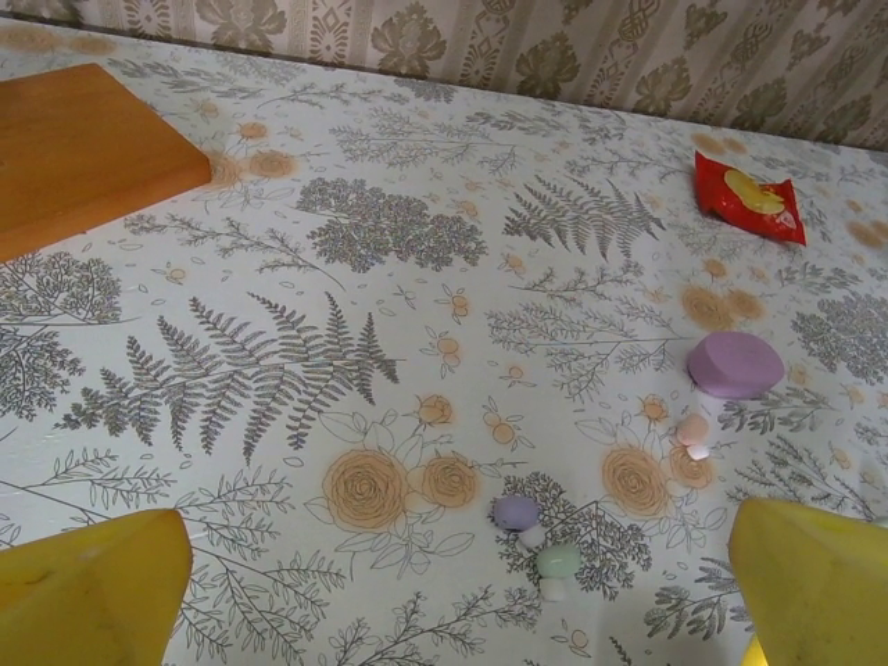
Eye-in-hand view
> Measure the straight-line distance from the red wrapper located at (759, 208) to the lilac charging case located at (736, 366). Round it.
Estimated: 9 in.
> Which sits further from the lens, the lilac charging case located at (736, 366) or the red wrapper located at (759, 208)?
The red wrapper, by depth.
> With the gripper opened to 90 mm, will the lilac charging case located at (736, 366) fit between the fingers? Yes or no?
Yes.
